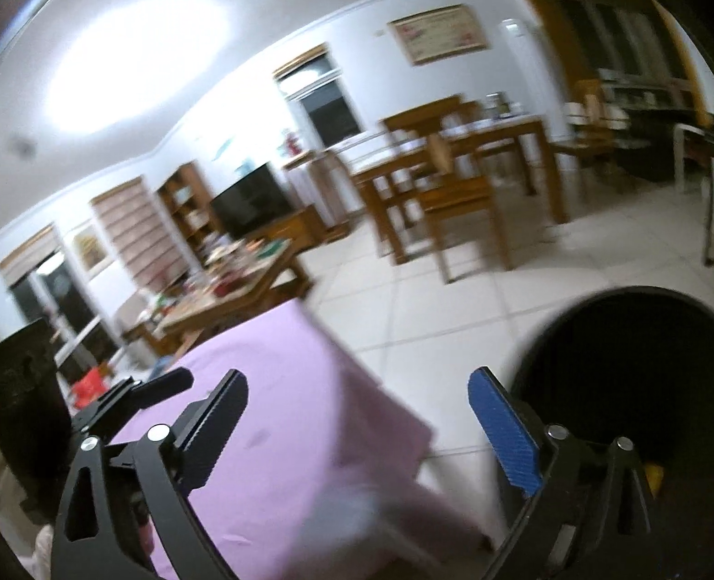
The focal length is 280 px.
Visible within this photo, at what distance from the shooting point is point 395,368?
1.38 meters

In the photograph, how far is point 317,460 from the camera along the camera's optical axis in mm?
227

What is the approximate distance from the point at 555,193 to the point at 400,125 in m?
1.31

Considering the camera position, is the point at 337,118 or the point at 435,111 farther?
the point at 337,118

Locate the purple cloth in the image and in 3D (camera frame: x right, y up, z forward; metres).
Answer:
(285, 403), at (-0.082, -0.130, 0.299)

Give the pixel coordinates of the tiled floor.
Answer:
(445, 312)

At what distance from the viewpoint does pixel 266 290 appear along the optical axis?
2.15 meters

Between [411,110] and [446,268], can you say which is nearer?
[411,110]

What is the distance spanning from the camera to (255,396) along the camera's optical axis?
1.095 ft

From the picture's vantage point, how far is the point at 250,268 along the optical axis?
2293mm

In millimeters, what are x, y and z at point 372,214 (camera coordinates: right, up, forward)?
(119, 593, 2194)

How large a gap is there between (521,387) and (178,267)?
5.09m

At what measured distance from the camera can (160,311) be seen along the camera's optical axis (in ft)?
10.22

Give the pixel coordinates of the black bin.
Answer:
(628,381)

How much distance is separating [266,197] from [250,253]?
1.65 meters

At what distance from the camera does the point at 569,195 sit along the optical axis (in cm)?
199.6

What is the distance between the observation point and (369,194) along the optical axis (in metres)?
2.09

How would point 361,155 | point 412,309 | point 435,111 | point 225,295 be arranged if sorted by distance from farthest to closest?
point 361,155, point 225,295, point 412,309, point 435,111

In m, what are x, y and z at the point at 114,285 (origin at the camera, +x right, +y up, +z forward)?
(-3.501, 0.094, 3.005)

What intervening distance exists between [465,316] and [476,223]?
4.076 feet
